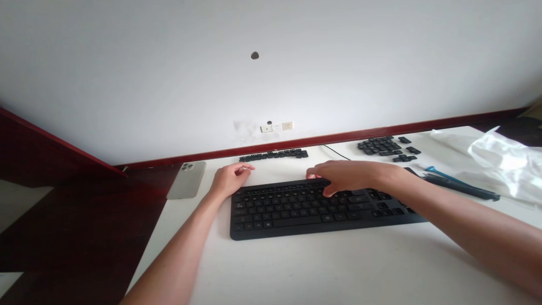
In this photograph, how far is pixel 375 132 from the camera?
5.060ft

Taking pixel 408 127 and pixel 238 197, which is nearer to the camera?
pixel 238 197

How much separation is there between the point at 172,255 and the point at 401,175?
383 millimetres

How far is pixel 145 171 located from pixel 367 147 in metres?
2.130

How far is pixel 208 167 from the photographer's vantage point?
0.482 meters

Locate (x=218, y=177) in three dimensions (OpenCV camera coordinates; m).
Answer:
(-0.128, 0.080, 0.370)

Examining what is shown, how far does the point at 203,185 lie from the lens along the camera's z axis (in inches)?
16.84

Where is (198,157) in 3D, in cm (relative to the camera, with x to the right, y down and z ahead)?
(-78.6, 7.1, 166.5)

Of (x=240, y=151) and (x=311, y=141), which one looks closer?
(x=311, y=141)

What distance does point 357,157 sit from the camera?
17.32 inches

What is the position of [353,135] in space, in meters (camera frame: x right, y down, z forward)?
(0.750, -0.197, 1.481)

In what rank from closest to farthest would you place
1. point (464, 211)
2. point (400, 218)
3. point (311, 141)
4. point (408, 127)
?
point (464, 211), point (400, 218), point (311, 141), point (408, 127)

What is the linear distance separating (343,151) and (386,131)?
141.1cm

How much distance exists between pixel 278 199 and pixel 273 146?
1.068 meters

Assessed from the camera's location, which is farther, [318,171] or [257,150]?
[257,150]

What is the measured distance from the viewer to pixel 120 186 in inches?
65.13

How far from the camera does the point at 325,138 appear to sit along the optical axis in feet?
4.571

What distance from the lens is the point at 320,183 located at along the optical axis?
14.41 inches

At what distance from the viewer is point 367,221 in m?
0.292

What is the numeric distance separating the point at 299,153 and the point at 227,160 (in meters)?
0.231

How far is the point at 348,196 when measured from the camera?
328 mm

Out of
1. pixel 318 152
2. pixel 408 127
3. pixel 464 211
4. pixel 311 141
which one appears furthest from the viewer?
pixel 408 127

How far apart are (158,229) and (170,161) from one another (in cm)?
167.4
